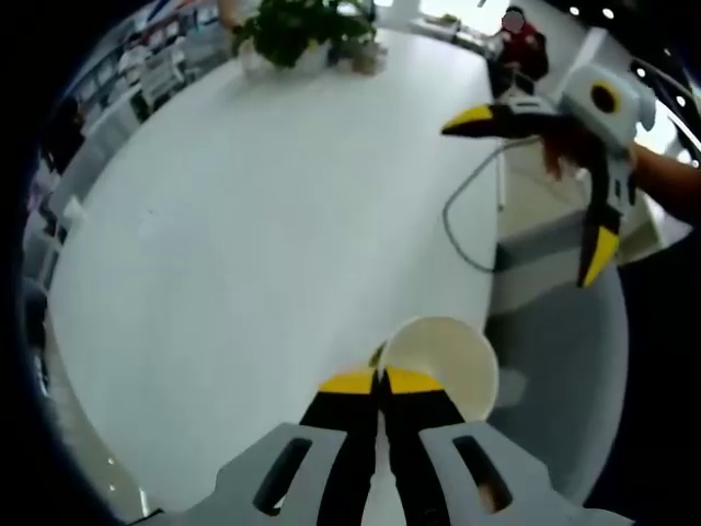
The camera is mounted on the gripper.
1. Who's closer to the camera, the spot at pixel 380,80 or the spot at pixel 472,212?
spot at pixel 472,212
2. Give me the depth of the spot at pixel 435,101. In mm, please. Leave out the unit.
491
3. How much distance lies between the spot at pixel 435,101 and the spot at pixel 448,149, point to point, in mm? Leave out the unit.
231
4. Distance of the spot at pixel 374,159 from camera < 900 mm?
Yes.
